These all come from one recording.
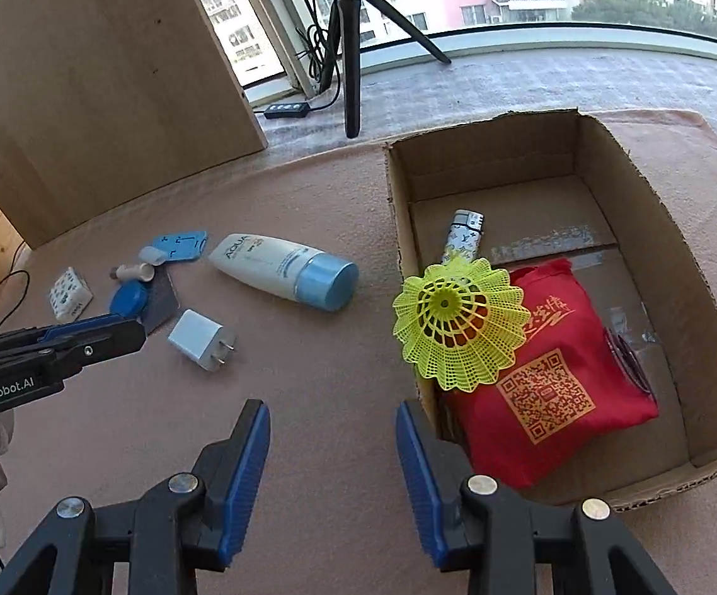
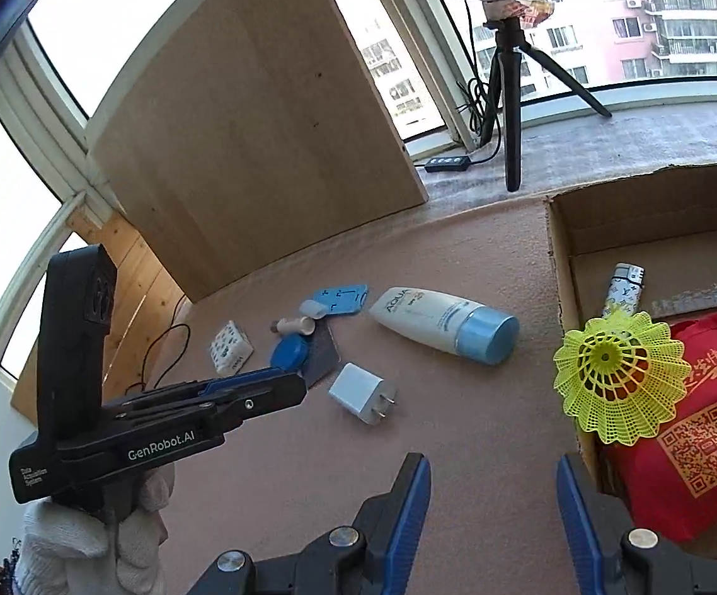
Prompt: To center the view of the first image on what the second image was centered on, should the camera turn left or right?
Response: left

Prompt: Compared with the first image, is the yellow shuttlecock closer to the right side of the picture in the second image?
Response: yes

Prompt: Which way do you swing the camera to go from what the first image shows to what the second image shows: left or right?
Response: left

